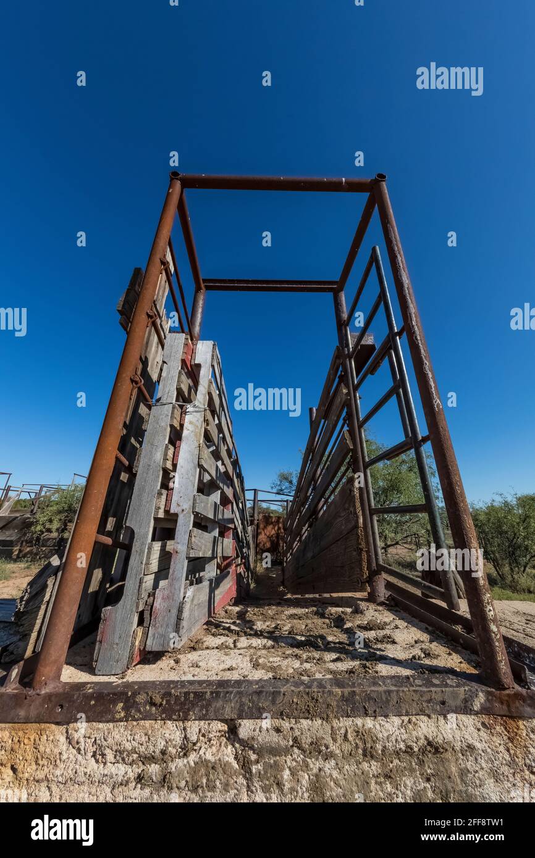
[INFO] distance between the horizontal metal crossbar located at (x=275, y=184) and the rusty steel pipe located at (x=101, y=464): 209 cm.
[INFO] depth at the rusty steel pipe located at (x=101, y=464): 139 cm.
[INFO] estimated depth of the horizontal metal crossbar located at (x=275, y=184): 228 cm.
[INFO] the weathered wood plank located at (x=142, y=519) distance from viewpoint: 149 cm.
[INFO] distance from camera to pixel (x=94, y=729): 102 cm.
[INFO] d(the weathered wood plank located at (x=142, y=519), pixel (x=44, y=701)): 63 cm.
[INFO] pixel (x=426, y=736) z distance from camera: 100 cm.
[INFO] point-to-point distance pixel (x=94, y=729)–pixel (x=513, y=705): 126 cm.
